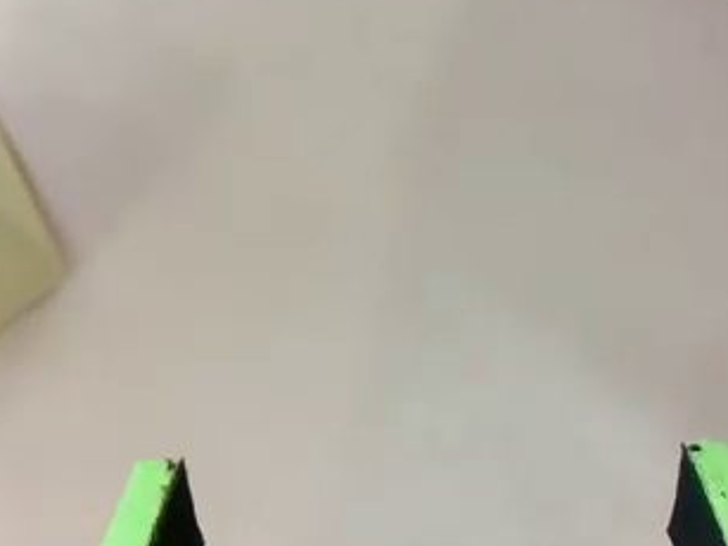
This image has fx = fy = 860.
A string stretched from the point at (53, 29) to the point at (404, 22) would measure 23.6 cm.
The z-distance from the camera to the point at (572, 198) is 40.1 cm.
Seen from the camera, the point at (404, 22) lies at a depth of 47.2 cm.
The point at (53, 29) has a depth from the camera of 53.0 cm.
The distance between the lens and the point at (726, 326) is 35.9 cm.
The segment joining the point at (411, 127) and the point at (340, 122) has a length of 3.8 cm.
The camera is separated from the point at (340, 122) by 44.8 cm.
The point at (442, 41) lies at roughly 45.9 cm from the camera.
